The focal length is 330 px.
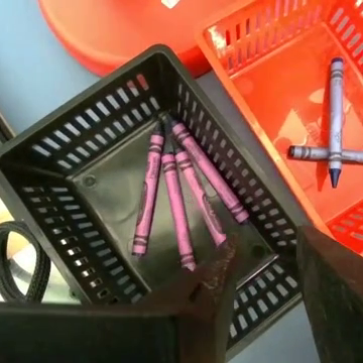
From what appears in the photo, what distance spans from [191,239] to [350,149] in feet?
0.413

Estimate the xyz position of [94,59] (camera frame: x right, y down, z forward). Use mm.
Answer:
(-54, -77, 218)

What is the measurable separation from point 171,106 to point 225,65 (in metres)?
0.045

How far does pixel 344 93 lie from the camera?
21.9 centimetres

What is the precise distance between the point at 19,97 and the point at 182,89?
0.418 feet

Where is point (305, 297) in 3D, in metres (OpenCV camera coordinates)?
(0.035, 0.033, 0.088)

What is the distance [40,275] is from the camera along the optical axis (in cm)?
19.6

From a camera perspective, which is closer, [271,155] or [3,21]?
[271,155]

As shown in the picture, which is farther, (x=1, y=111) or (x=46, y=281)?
(x=1, y=111)

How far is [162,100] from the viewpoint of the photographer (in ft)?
0.704

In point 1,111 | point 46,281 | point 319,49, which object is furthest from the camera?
point 1,111

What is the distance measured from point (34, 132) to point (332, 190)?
0.184 meters

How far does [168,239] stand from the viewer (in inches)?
8.57

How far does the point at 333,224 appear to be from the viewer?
205mm

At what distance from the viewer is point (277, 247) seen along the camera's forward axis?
0.659 ft

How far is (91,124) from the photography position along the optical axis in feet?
0.654

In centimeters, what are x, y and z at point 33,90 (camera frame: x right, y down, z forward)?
(-10.1, -6.3, 24.3)

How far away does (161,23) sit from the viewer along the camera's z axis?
0.211m

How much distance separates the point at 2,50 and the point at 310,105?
0.220 metres

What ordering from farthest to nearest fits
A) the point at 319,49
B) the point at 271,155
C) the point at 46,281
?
the point at 319,49, the point at 46,281, the point at 271,155

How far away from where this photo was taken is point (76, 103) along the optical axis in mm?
181

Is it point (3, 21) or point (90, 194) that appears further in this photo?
point (3, 21)

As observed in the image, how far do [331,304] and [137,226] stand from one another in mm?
157
